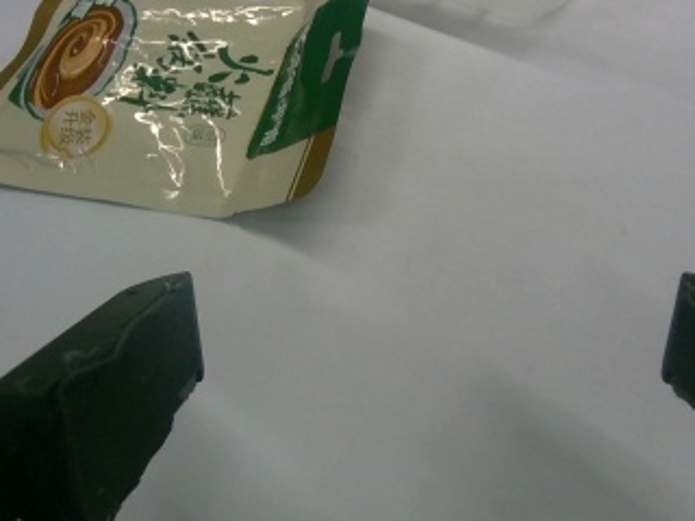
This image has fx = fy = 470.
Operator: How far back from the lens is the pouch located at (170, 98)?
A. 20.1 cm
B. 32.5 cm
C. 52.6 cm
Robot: A
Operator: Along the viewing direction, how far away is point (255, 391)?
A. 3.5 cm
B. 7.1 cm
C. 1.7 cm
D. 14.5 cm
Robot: D
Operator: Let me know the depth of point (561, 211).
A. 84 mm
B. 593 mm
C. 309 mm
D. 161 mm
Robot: D
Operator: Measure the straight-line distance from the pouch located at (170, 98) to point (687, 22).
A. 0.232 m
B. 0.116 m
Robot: A
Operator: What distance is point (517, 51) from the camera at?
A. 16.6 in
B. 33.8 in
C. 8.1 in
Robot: C
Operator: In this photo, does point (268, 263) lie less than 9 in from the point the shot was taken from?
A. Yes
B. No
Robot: A
